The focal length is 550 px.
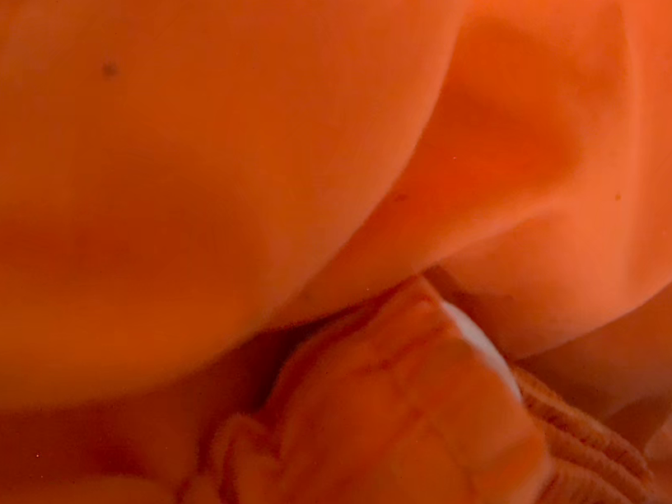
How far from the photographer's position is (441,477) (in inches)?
2.84

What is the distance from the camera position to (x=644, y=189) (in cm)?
11.6

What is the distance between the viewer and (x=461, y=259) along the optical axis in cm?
10.0

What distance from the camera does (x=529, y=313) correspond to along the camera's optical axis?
0.119 meters

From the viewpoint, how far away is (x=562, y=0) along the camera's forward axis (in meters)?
0.084

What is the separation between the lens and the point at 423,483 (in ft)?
0.237

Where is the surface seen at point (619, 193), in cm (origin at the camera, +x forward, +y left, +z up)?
(10.9, -5.6, 1.2)

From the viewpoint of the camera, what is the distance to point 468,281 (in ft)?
0.345

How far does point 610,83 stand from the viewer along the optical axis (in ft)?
0.310

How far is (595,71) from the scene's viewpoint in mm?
92
